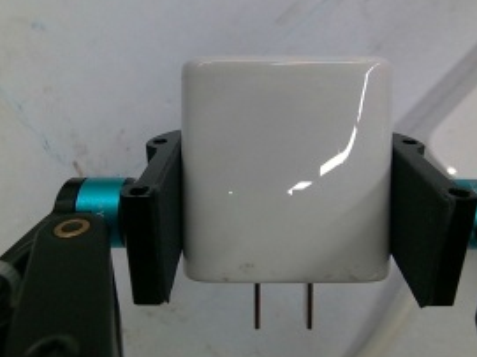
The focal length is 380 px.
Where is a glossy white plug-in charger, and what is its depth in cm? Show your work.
Pixel: (286, 127)
Edges: (183, 170), (389, 170)
Apparent size = 389 - 183 = 206 px
True size ~ 4.9 cm
Depth = focal length * true size / apparent size = 380 * 4.9 / 206 = 9.0 cm
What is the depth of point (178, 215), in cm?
9.2
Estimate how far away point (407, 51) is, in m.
0.197
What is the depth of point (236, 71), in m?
0.087
